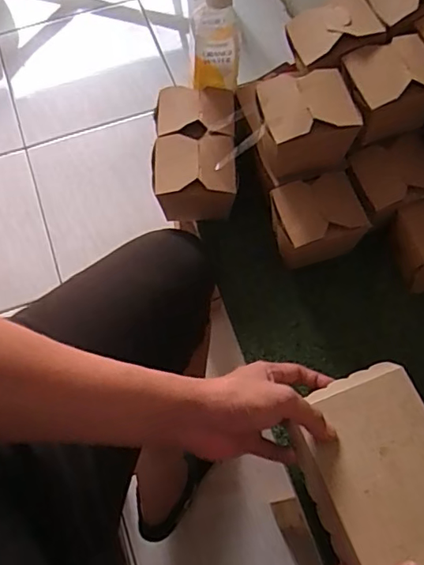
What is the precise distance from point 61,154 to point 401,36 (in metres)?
0.932

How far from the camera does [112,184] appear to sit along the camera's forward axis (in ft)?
4.187

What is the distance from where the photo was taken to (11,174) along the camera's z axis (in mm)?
1300

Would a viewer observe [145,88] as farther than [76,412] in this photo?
Yes

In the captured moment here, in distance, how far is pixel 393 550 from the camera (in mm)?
455

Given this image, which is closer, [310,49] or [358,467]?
[358,467]

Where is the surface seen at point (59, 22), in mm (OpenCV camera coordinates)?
(-456, -777, 1598)

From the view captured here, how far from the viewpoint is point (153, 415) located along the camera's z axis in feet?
1.420

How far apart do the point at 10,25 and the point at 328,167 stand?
128.1 cm

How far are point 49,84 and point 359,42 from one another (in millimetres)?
1451

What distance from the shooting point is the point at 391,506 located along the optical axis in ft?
1.549

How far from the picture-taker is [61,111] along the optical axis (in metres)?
1.377

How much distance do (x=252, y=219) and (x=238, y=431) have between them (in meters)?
0.318

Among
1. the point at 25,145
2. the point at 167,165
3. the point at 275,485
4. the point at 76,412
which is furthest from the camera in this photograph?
the point at 25,145

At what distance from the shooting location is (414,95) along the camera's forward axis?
58.0 centimetres

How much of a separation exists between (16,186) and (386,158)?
3.069ft

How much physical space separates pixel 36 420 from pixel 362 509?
290 millimetres

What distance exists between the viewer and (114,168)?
50.81 inches

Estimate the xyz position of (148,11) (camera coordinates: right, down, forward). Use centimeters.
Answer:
(-19.2, -81.4, 159.7)

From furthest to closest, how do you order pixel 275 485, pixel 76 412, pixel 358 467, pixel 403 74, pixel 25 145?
pixel 25 145, pixel 275 485, pixel 403 74, pixel 358 467, pixel 76 412

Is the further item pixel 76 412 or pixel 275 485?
pixel 275 485

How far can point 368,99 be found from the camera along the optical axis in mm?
581

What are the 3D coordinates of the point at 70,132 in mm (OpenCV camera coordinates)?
(-353, -375, 1338)
